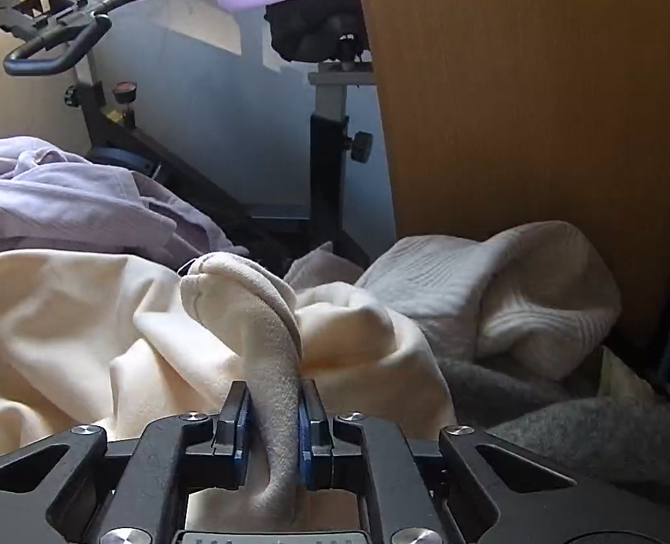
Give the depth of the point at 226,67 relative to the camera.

1164 millimeters

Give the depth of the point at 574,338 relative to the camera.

221 millimeters

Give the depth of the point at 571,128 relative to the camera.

372 millimeters

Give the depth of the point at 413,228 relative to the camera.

515 millimeters

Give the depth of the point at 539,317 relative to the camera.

224 millimeters

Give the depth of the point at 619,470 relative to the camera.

157 millimeters

